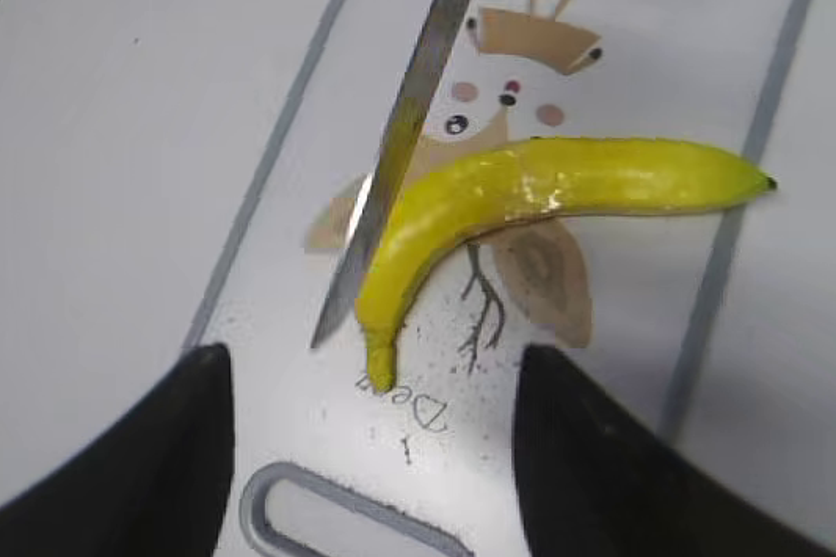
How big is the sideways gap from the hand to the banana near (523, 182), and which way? About 6.8 centimetres to the right, I think.
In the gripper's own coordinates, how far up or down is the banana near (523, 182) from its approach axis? Move 3.8 centimetres down.
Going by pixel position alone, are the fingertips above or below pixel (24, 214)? In the shot, the fingertips are below pixel (24, 214).
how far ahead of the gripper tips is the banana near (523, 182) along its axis 21.5 centimetres ahead.
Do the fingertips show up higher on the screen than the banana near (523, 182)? No.
